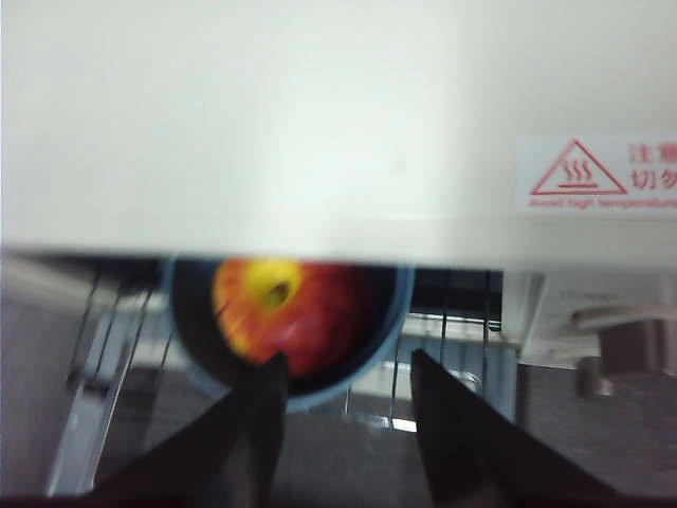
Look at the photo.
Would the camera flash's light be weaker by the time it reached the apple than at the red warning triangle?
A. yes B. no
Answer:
A
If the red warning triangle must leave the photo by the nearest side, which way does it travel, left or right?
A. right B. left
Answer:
A
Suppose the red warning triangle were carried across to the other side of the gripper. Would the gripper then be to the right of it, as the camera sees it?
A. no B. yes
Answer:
B
